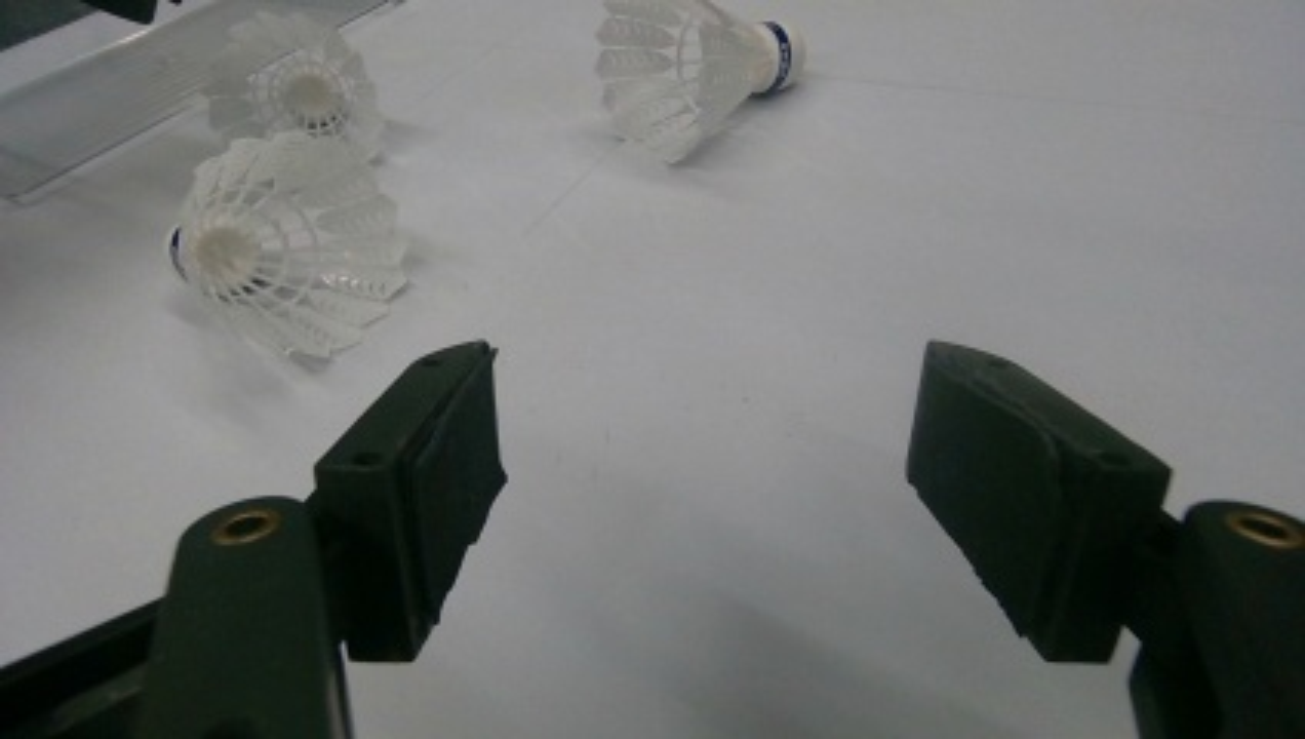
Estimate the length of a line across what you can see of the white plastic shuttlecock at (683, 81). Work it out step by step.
Actual size ≈ 7.5 cm
Endpoints: (604, 81), (792, 81)
Size in the image = 792 − 604 = 188 px
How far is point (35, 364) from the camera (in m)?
0.21
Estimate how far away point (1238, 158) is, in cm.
20.9
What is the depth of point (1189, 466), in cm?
14.0
